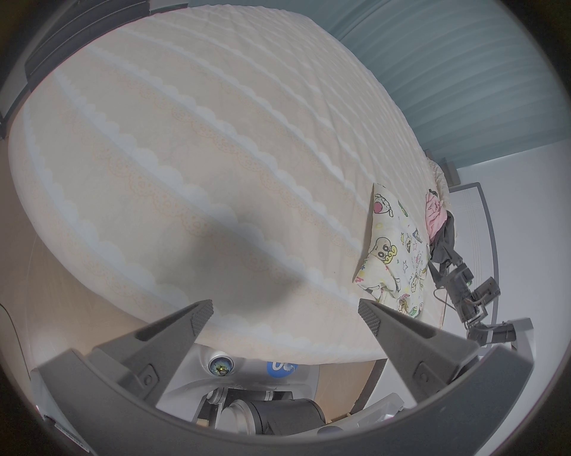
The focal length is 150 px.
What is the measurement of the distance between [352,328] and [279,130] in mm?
297

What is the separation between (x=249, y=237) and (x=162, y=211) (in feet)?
0.249

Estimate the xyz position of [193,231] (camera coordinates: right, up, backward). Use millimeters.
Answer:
(-73, -2, -112)

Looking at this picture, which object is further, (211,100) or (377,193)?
(377,193)

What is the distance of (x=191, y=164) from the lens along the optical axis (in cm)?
11.7

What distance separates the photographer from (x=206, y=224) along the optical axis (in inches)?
4.66

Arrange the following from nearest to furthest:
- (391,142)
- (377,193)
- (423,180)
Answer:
(377,193) < (391,142) < (423,180)

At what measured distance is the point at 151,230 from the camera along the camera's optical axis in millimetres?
95

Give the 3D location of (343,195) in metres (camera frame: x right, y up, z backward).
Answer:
(0.089, 0.049, -0.220)

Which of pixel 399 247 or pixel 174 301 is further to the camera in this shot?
pixel 399 247

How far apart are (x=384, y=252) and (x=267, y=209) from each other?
17.5cm

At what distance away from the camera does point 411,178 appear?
1.559 feet

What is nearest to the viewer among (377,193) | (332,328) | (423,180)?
(332,328)

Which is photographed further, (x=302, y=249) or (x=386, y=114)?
(x=386, y=114)

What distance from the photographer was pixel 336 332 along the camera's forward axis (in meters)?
0.177

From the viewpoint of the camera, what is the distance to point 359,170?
259 mm

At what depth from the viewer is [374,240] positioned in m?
0.212

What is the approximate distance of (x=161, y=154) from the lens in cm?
10.3

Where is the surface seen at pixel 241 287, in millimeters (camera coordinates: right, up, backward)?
(-38, -52, -127)

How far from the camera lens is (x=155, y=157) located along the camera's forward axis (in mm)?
100

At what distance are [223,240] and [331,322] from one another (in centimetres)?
16.5

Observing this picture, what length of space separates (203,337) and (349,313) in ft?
0.610

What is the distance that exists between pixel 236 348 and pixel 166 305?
0.255 feet
